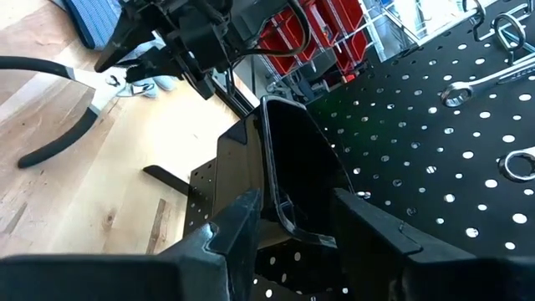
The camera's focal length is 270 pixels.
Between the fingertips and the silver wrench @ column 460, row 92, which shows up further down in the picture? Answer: The fingertips.
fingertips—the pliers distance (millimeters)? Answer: 278 millimetres.
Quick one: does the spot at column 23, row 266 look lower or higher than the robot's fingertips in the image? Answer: Lower.
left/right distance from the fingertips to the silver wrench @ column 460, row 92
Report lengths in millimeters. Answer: Right 150 millimetres.
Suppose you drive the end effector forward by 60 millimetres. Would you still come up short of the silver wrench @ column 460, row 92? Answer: Yes.
